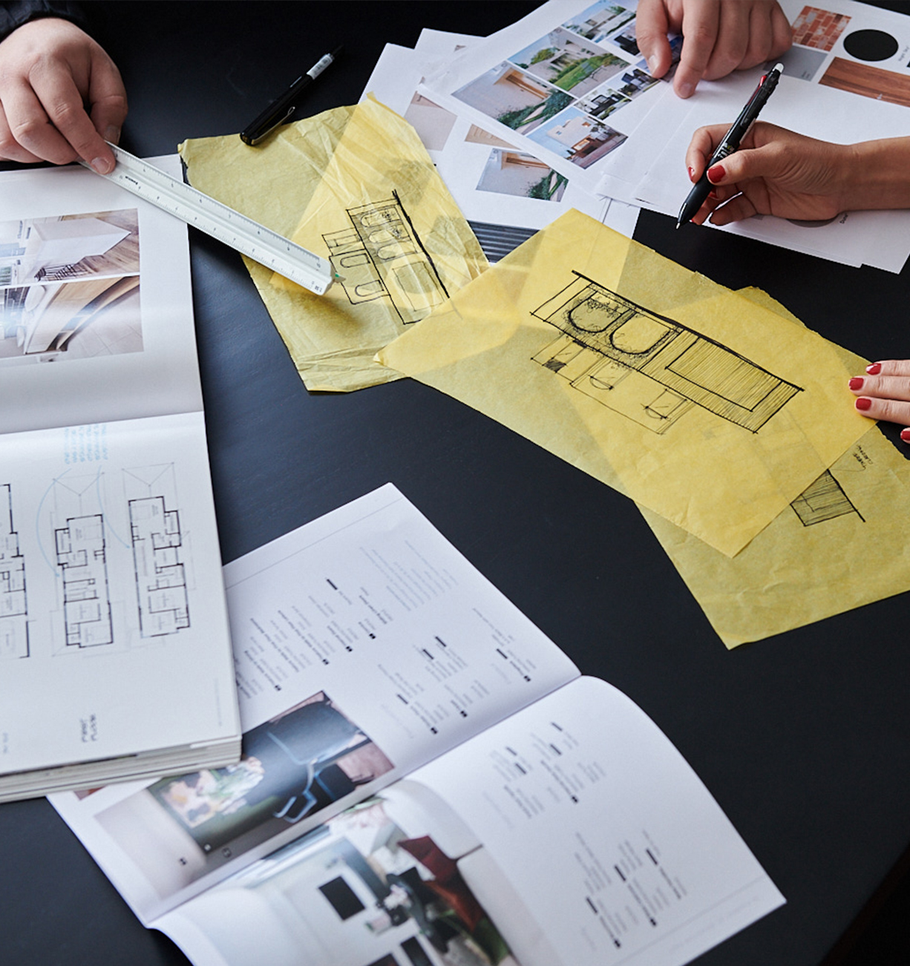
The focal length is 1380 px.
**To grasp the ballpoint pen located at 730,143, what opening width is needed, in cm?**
1.4 cm

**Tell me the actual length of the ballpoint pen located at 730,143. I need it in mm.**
139 mm

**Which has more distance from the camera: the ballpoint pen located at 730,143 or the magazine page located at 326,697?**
The ballpoint pen

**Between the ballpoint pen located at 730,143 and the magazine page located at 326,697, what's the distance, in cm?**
50.6 cm

